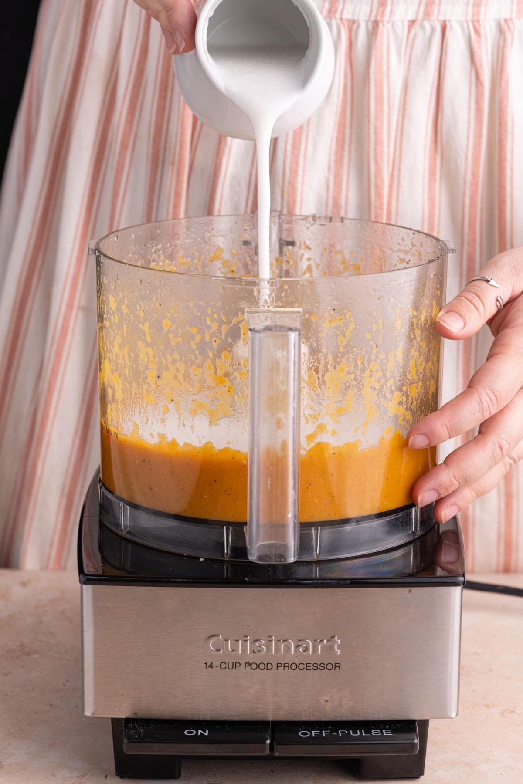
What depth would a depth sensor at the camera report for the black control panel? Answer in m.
around 0.681 m
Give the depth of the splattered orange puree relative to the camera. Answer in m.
around 0.680 m
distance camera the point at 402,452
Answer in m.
around 0.707 m
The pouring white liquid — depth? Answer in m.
around 0.725 m
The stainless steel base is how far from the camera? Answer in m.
around 0.674 m
